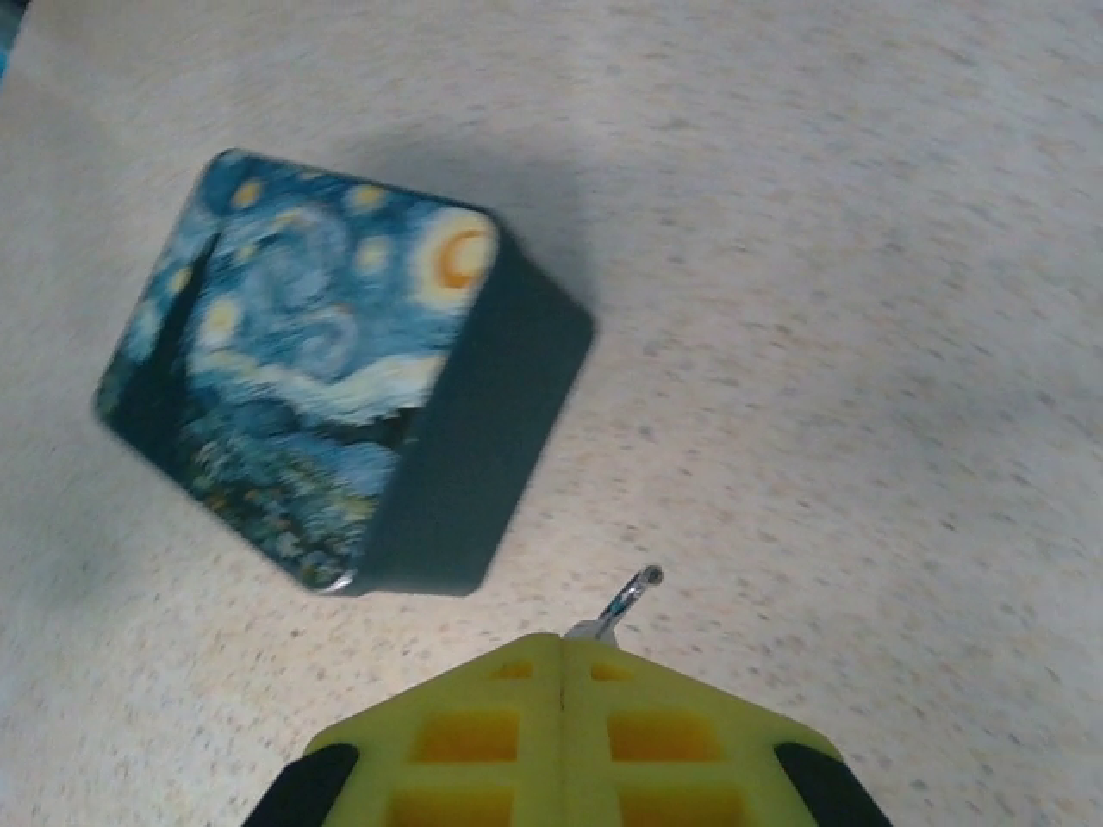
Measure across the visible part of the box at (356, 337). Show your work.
Real span ≈ 12.6 cm
Opposite edges: (260, 548), (423, 193)
Span in pixels = √((423 - 260)² + (548 - 193)²) = 391 px
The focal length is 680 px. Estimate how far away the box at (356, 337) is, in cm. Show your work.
Depth = focal length × real span / span in pixels = 680 × 12.6 / 391 = 21.9 cm
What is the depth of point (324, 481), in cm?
20.9
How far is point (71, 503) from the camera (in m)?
0.407
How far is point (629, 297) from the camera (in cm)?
26.2
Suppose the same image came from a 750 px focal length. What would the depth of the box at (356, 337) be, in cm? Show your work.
Depth = focal length × real span / span in pixels = 750 × 12.6 / 391 = 24.2 cm
